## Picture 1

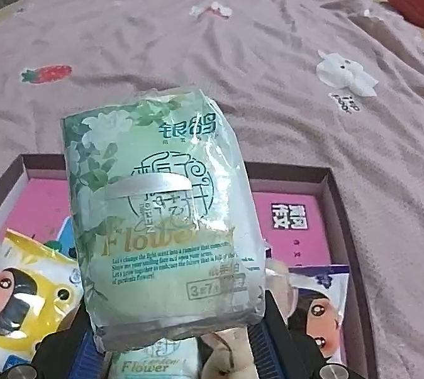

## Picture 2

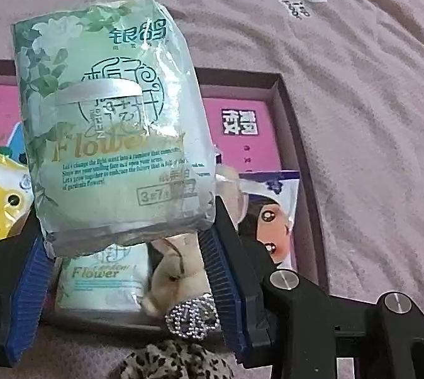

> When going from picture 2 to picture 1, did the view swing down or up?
up
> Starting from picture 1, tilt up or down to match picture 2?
down
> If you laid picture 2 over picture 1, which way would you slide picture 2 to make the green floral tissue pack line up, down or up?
down
